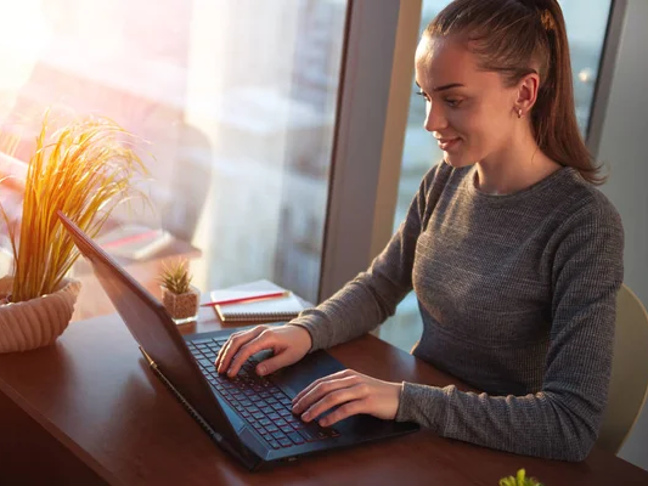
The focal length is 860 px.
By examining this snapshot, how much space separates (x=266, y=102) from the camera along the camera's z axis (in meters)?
2.25

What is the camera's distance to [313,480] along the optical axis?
116cm

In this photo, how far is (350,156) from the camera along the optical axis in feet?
7.79

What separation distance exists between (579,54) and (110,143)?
1615mm

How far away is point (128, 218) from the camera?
2.00m

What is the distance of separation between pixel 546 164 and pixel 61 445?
1.02 meters

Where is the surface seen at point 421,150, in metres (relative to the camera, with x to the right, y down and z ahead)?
(0.28, -0.27, 2.50)

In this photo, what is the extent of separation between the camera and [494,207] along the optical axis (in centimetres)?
157

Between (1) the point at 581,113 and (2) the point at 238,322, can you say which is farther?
(1) the point at 581,113

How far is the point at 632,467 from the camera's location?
130 cm

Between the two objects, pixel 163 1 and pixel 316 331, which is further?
pixel 163 1

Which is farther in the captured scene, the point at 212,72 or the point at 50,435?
the point at 212,72

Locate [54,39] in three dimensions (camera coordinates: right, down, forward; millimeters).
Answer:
(-556, -419, 1764)

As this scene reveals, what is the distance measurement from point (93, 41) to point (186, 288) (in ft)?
1.91

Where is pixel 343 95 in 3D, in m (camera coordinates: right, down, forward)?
(0.05, -0.40, 2.33)

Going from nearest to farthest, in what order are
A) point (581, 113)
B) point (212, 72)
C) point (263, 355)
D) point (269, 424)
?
point (269, 424)
point (263, 355)
point (212, 72)
point (581, 113)

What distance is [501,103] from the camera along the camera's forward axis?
4.73 ft

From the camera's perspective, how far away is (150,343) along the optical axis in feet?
4.31

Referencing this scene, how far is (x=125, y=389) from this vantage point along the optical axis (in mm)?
1365

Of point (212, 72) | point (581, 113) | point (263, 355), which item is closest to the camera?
point (263, 355)

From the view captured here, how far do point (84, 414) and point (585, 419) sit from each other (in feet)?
2.45

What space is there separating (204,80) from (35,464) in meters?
0.98

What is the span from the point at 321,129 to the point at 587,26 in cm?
93
